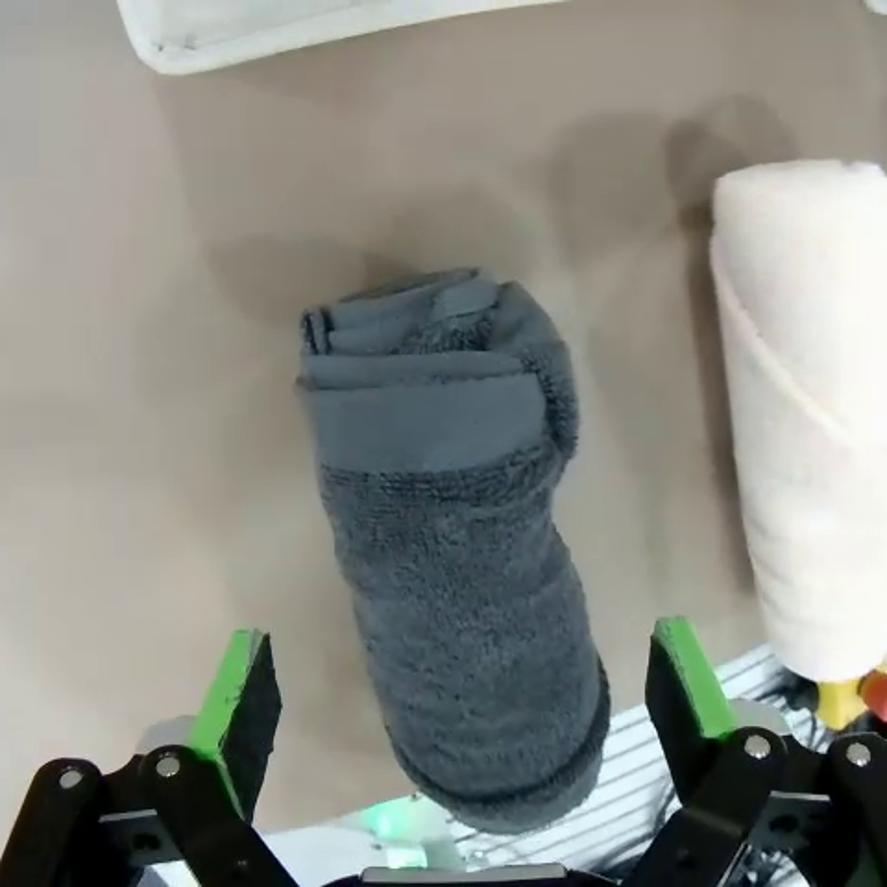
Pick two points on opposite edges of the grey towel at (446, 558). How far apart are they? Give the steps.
True size ≈ 6.4 cm
Edge pixels: (345, 580), (561, 535)
Apparent size = √((561 − 345)² + (580 − 535)²) = 221 px
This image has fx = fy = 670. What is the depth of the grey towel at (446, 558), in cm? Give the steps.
Distance from the camera = focal length × true size / apparent size = 670 × 6.4 / 221 = 19.4 cm
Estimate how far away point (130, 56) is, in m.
0.175
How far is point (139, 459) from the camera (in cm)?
21.6
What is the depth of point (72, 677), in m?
0.232
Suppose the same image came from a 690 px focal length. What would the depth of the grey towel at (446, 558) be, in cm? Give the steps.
Distance from the camera = focal length × true size / apparent size = 690 × 6.4 / 221 = 20.0 cm
